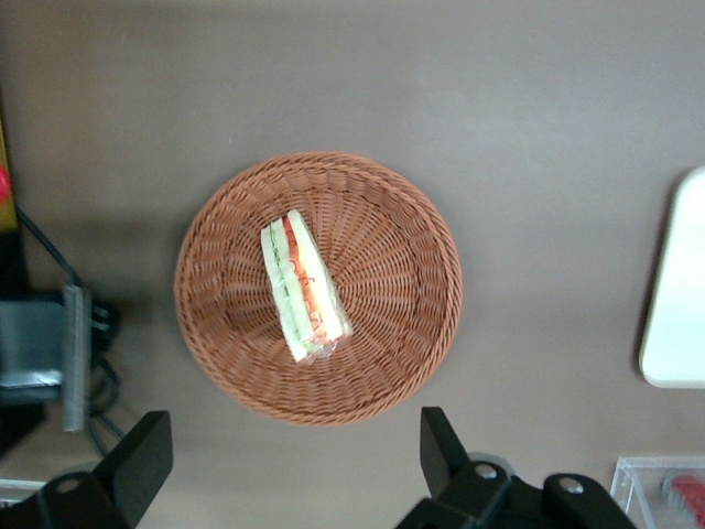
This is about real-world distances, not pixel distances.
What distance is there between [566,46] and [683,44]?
125 millimetres

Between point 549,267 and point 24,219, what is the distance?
1.915 feet

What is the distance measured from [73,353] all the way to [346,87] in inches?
14.98

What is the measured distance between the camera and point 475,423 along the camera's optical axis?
1.791ft

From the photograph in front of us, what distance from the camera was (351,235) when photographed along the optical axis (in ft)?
1.520

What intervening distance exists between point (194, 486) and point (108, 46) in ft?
1.698

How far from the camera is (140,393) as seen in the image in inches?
20.18

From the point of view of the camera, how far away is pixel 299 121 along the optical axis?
1.467 ft

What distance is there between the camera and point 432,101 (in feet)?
1.475

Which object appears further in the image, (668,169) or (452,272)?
(668,169)

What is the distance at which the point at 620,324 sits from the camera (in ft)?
1.717

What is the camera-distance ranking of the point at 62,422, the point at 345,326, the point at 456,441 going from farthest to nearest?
the point at 62,422
the point at 345,326
the point at 456,441

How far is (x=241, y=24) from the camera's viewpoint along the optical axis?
42.3 centimetres

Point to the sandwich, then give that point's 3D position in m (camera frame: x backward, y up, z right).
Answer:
(302, 287), at (-0.394, -0.016, -0.049)

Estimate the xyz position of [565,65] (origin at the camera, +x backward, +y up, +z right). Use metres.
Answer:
(-0.448, 0.216, 0.222)

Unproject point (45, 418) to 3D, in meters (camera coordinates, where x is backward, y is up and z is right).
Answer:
(-0.513, -0.179, -0.374)

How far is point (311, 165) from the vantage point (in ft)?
1.326

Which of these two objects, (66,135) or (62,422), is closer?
(66,135)
